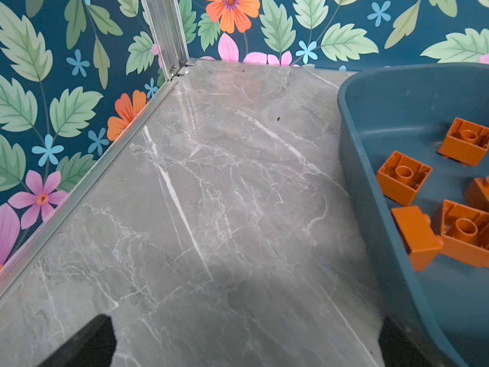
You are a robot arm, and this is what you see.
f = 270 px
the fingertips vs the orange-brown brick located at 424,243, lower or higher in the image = lower
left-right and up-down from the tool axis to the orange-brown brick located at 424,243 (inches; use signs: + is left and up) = (-4.5, -1.2)
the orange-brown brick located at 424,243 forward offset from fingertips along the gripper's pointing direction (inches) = 3.0
